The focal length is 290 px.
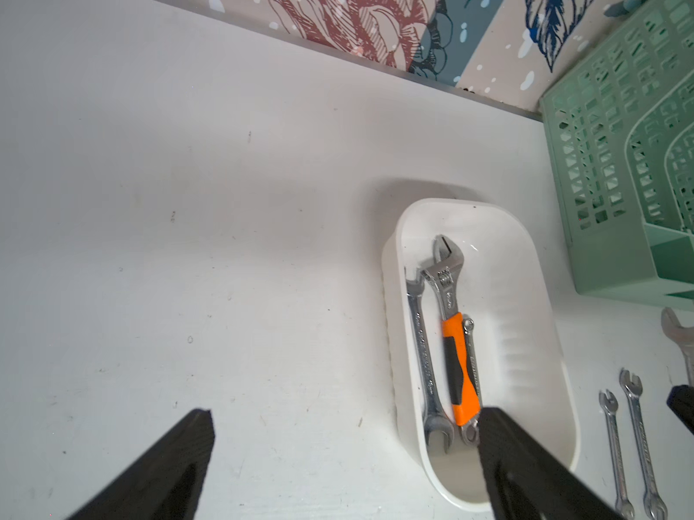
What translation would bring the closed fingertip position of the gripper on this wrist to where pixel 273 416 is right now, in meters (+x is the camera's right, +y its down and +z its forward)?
(-0.066, 0.081, 0.165)

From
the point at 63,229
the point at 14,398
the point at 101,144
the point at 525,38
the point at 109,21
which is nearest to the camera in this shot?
the point at 14,398

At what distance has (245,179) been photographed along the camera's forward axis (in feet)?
1.039

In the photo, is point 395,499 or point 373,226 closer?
point 395,499

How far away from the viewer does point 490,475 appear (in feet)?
0.296

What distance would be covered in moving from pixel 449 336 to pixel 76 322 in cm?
34.5

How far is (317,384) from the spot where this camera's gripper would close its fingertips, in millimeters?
195

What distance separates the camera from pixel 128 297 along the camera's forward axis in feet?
0.839

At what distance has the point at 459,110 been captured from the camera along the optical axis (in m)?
0.442

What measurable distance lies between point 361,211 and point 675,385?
49.6 cm

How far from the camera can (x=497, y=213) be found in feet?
1.020

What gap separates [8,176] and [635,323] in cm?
74.8

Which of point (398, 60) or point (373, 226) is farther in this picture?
point (398, 60)

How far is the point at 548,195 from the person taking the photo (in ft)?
1.460

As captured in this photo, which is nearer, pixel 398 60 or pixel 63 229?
pixel 63 229

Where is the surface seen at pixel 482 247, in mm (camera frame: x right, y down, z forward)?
(167, -15, 360)

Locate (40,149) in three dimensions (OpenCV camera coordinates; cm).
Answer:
(-28.6, -9.7, 26.9)

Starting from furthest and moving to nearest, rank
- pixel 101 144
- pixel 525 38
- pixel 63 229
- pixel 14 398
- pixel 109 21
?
pixel 525 38 → pixel 109 21 → pixel 101 144 → pixel 63 229 → pixel 14 398

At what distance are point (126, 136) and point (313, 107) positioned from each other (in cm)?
20.8

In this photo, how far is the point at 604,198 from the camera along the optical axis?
1.264 ft

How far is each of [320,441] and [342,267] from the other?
0.515 feet

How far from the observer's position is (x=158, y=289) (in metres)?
0.264

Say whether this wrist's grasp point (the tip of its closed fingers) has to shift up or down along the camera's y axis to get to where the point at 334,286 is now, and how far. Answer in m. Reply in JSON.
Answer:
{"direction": "up", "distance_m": 0.023}

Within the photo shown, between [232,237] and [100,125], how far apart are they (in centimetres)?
17.0

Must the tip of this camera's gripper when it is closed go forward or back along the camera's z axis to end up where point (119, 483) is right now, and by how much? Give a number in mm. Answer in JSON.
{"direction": "back", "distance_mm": 31}

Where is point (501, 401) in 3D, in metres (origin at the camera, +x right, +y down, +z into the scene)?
(0.170, 0.146, 0.324)

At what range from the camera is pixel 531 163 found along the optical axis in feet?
1.490
